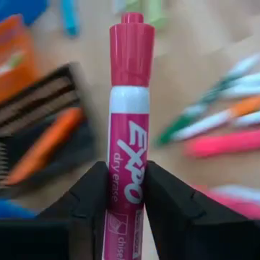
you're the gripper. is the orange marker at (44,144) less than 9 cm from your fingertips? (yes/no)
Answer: no
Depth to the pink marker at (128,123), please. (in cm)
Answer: 9.1 cm
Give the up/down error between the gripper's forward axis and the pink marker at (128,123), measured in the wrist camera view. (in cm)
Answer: up 2.7 cm
